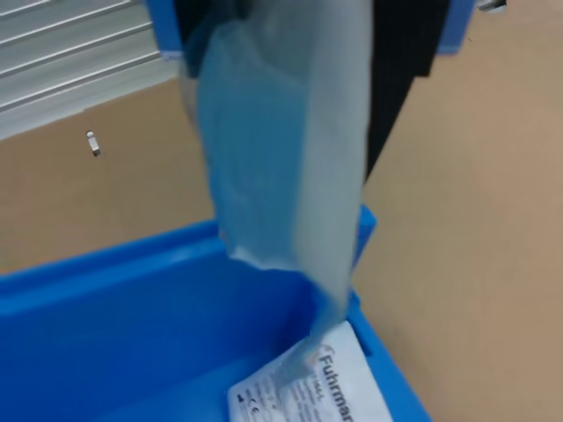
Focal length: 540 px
Which is nearest the camera out of the spot at pixel 110,60 and the spot at pixel 543,235?
a: the spot at pixel 543,235
b: the spot at pixel 110,60
a
How far does the spot at pixel 137,308 lie from the point of view of this shot?
a: 97 cm
b: 21 cm
c: 45 cm
d: 10 cm
b
Find the depth of the spot at pixel 357,249.
a: 25 cm
b: 45 cm
c: 14 cm
a
Which one is closer to the lens, the spot at pixel 167,156 or the spot at pixel 181,290, in this image?
a: the spot at pixel 181,290
b: the spot at pixel 167,156
a
Please give distance of the spot at pixel 167,156 from the spot at pixel 137,308.
a: 33 cm
b: 21 cm
b
